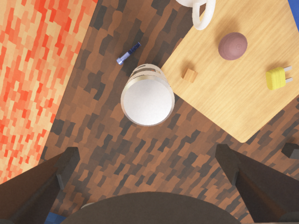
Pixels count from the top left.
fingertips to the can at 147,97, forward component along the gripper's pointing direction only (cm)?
Approximately 9.9 cm

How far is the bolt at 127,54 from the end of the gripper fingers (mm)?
Approximately 219 mm

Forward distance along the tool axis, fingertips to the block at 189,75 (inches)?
Approximately 7.9 in

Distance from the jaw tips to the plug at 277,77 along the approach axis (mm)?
Approximately 201 mm

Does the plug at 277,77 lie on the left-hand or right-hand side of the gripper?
Right

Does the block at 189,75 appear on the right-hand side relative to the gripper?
Yep

